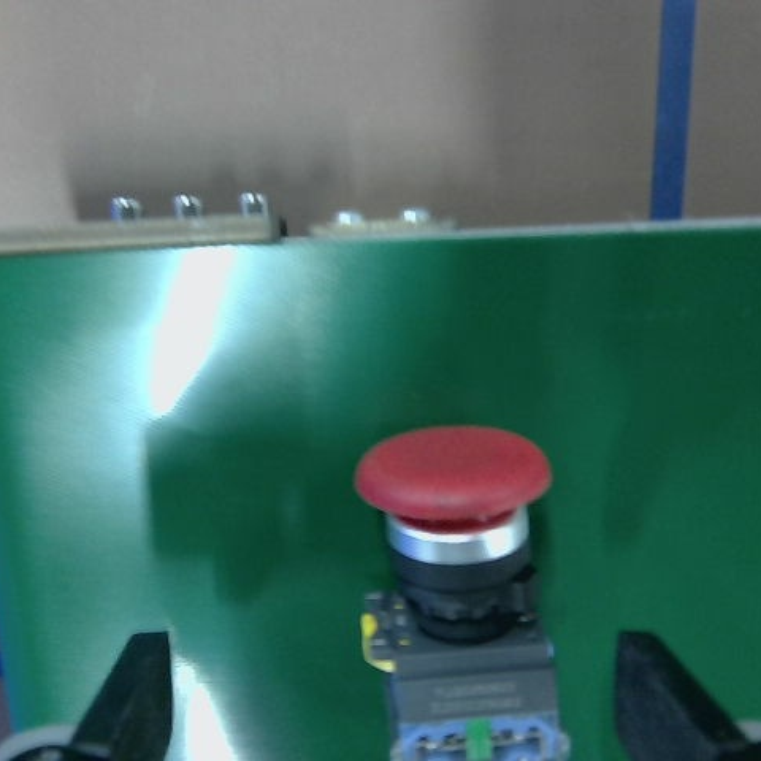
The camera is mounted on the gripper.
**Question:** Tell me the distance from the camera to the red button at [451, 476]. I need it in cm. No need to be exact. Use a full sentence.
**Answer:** The red button at [451, 476] lies at roughly 16 centimeters from the camera.

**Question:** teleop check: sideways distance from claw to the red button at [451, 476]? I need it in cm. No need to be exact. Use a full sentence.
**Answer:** To be in line with the red button at [451, 476], the fingertips should slide 1 centimeter right.

